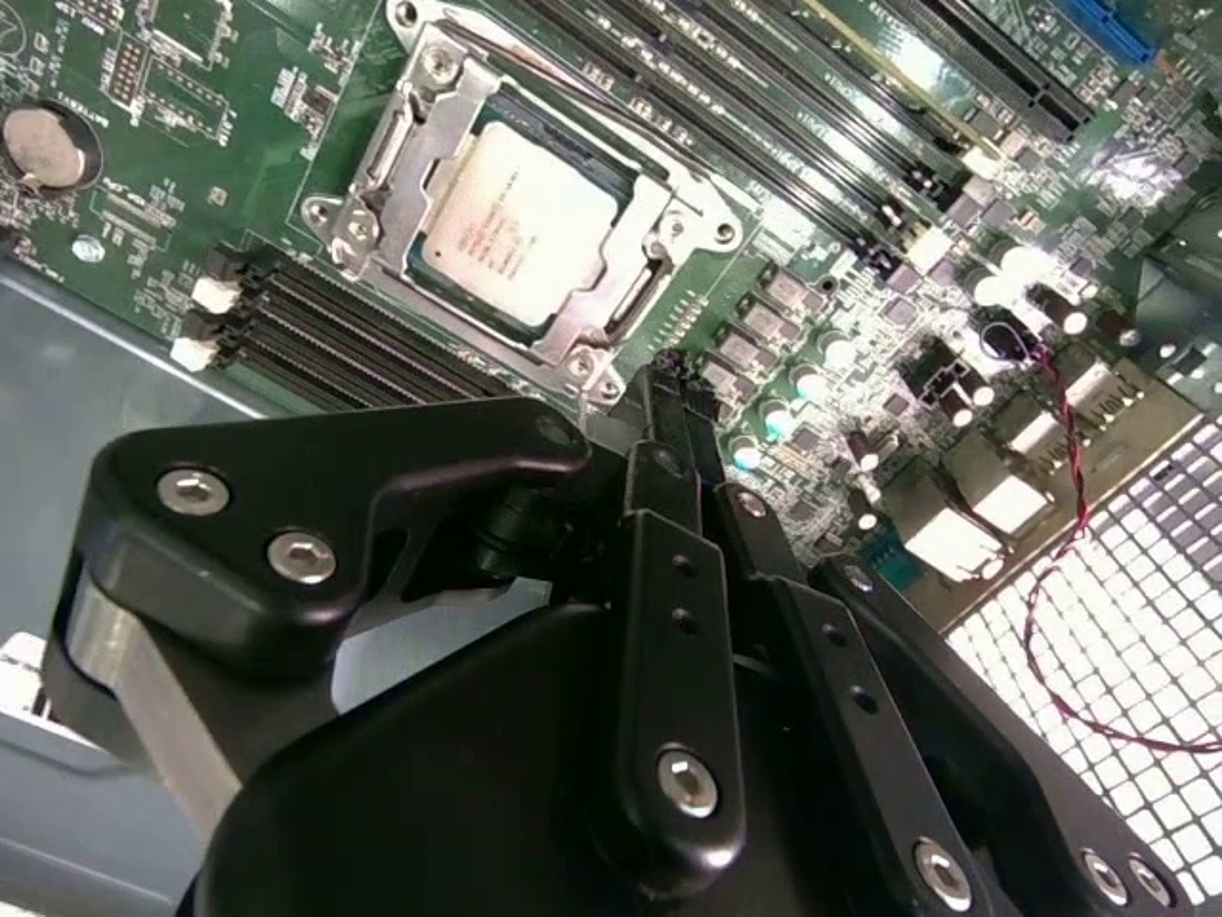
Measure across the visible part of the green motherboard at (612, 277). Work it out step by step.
True span ≈ 30.4 cm
Edge pixels: (50, 277), (1133, 277)
Span in the image = 1133 - 50 = 1083 px
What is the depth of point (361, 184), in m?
0.194
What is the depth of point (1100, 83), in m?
0.178
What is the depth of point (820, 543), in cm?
25.0
